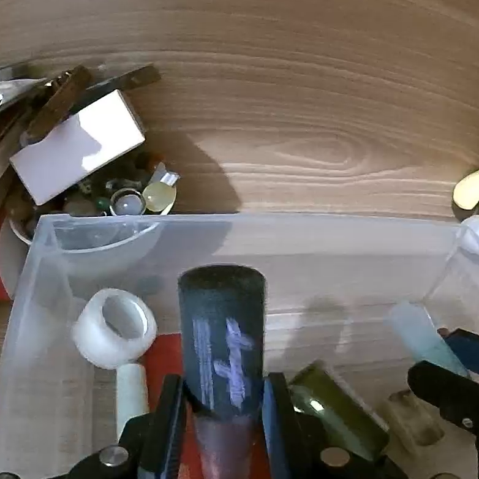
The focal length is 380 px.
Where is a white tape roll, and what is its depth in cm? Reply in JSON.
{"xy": [115, 327], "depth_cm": 18.0}
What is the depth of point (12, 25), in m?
0.172
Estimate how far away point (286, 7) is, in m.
0.197
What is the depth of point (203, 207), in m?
0.305
